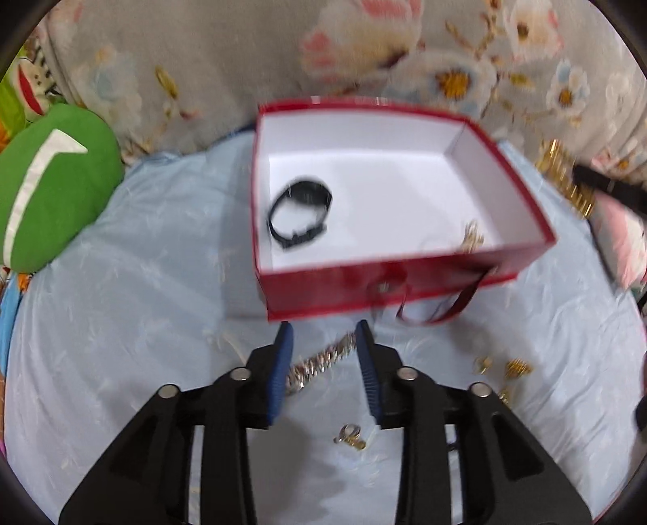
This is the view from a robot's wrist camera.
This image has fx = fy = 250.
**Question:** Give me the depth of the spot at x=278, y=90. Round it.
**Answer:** Approximately 0.32 m.

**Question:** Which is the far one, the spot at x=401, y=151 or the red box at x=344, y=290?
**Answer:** The spot at x=401, y=151.

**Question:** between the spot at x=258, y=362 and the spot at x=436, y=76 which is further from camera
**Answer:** The spot at x=436, y=76.

